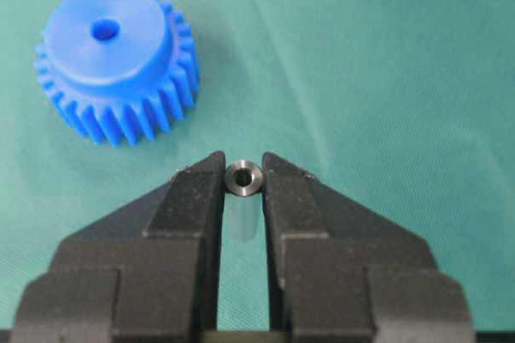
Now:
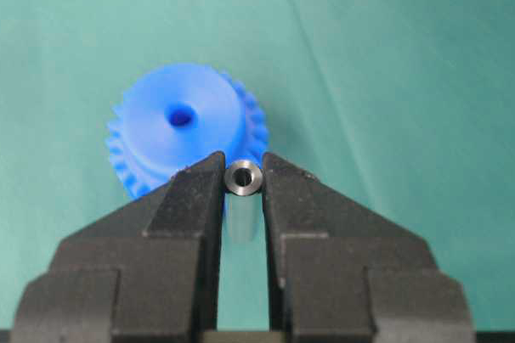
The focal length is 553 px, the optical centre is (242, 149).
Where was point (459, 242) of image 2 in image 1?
[386, 143]
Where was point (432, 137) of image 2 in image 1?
[360, 48]
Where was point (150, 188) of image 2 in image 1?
[80, 103]
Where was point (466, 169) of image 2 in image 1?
[394, 76]
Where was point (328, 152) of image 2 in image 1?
[260, 68]
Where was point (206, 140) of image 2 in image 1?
[131, 51]
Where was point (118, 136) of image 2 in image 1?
[45, 57]
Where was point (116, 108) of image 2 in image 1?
[44, 30]
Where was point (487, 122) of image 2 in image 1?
[414, 32]
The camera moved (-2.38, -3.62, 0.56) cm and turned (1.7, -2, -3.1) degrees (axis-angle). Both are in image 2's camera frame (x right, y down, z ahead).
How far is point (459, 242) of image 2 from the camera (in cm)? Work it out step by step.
Same point in image 1: (386, 143)
Lens distortion: small
Without the rotation = (386, 143) rotated by (-1.7, 2, 3.1) degrees = (407, 168)
Disparity in y = 168 - 242 = -74 px
Pixels from centre = 168 - 149 = 19 px
Depth = (focal length · move down - pixels from centre · move ahead) / disparity = (553 · (-3.62) - 19 · 0.56) / (-74) = (-2001.86 - 10.64) / (-74) = -2012.5 / (-74) = 27.2 cm
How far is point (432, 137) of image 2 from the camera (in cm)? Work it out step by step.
Same point in image 1: (360, 48)
Lens distortion: small
Without the rotation = (360, 48) rotated by (-1.7, 2, 3.1) degrees = (385, 71)
Disparity in y = 71 - 137 = -66 px
Pixels from centre = 71 - 149 = -78 px
Depth = (focal length · move down - pixels from centre · move ahead) / disparity = (553 · (-3.62) - (-78) · 0.56) / (-66) = (-2001.86 - (-43.68)) / (-66) = -1958.18 / (-66) = 29.7 cm
